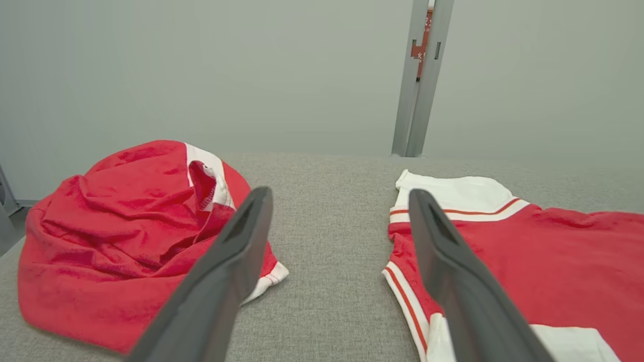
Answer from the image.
**depth from camera for pixel <69, 48>
Answer in a sentence.**
From the lens, pixel <69, 48> is about 69.7cm away.

**If I'm looking through this camera, how far away is pixel <118, 100>? Answer in a sentence.**
In camera coordinates, pixel <118, 100> has a depth of 75.3cm.

**Based on this photo, what's the distance between pixel <118, 100> and pixel <7, 12>? Answer in a sentence.**
Going straight from pixel <118, 100> to pixel <7, 12> covers 25.7cm.

**Distance of pixel <633, 49> from the lens? Answer in a sentence.**
The z-distance from the camera to pixel <633, 49> is 71.0cm.

